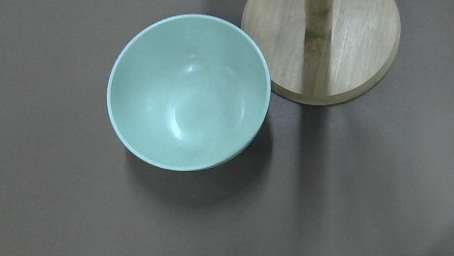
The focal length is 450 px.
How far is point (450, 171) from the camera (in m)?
0.40
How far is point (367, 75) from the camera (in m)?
0.41
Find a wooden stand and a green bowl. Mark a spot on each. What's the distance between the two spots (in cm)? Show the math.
Wooden stand: at (321, 15), depth ~ 38.1 cm
Green bowl: at (190, 81), depth ~ 41.3 cm
Difference in the image plane ~ 12.9 cm
Depth difference = 41.3 - 38.1 = 3.2 cm
Straight-line distance = sqrt(difference in the image plane**2 + depth difference**2) = sqrt(12.9**2 + 3.2**2) = 13.3 cm
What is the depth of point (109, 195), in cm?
40.9
